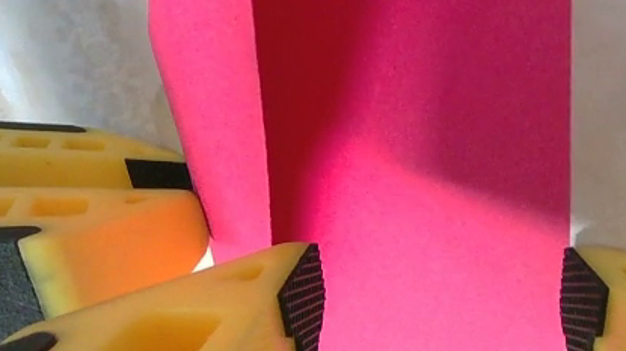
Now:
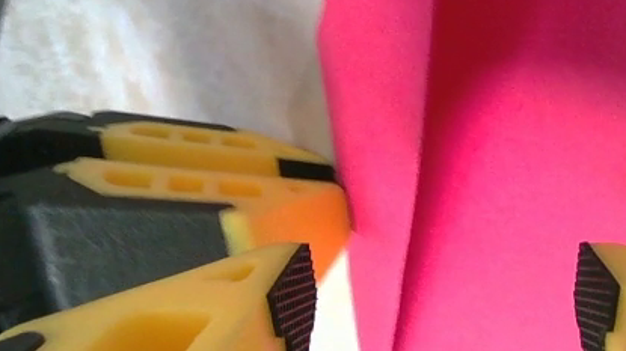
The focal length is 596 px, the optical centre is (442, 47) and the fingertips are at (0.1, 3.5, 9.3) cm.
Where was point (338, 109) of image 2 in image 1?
[178, 109]
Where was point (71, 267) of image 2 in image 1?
out of view
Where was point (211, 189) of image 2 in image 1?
[19, 209]
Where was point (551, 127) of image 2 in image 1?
[408, 122]
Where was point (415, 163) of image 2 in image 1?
[263, 167]
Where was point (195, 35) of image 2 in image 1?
[46, 29]
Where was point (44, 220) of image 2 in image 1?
out of view
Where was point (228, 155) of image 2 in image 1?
[67, 161]
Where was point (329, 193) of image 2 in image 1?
[177, 202]
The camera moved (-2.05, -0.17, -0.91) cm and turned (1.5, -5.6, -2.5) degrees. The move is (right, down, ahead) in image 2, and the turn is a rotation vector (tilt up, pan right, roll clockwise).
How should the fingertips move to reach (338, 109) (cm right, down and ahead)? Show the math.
In image 1: (178, 109)
Lens distortion: small
Corrected for the turn = (178, 109) rotated by (-1.5, 5.6, 2.5) degrees = (242, 112)
Shift in x = 242 − 338 = -96 px
Pixels from centre = 242 − 442 = -200 px
Depth = (focal length × move right − pixels from centre × move ahead) ÷ shift = (596 × (-2.05) − (-200) × (-0.91)) ÷ (-96) = (-1221.8 − 182) ÷ (-96) = -1403.8 ÷ (-96) = 14.6 cm
Right of the camera = (x − centre x) × depth ÷ focal length = (338 − 442) × 14.6 ÷ 596 = -2.5 cm
Down from the camera = (y − centre y) × depth ÷ focal length = (109 − 47) × 14.6 ÷ 596 = 1.5 cm
From the fingertips = (right, down, depth) − fingertips = (-2.5, 1.5, 14.6) − (0.1, 3.5, 9.3) = (-2.6, -2.0, 5.3) cm
Is that point where the fingertips would close? no
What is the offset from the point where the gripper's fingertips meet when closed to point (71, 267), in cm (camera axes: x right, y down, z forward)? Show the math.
In image 1: out of view, so can't triangulate
Depth ≈ 11.1 cm
Right of the camera = (x − centre x) × depth ÷ focal length = (71 − 442) × 11.1 ÷ 596 = -6.9 cm
Down from the camera = (y − centre y) × depth ÷ focal length = (267 − 47) × 11.1 ÷ 596 = 4.1 cm
From the fingertips = (right, down, depth) − fingertips = (-6.9, 4.1, 11.1) − (0.1, 3.5, 9.3) = (-7.0, 0.6, 1.8) cm
Is that point where the fingertips would close? no
